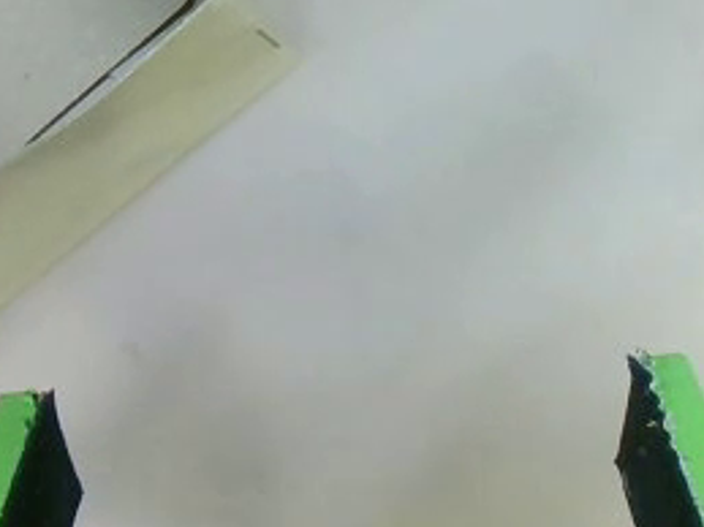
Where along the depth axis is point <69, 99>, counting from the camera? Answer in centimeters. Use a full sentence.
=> In this image, the depth of point <69, 99> is roughly 25 centimeters.
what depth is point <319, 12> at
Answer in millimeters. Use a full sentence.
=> Relative to the camera, point <319, 12> sits at a depth of 239 millimeters.
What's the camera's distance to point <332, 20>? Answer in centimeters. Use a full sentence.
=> The camera sees point <332, 20> at a depth of 24 centimeters.
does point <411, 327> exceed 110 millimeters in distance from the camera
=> Yep
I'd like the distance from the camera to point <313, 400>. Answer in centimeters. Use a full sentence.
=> The camera is separated from point <313, 400> by 24 centimeters.
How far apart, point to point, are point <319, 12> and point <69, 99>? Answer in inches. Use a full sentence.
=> The vector from point <319, 12> to point <69, 99> has a length of 3 inches.
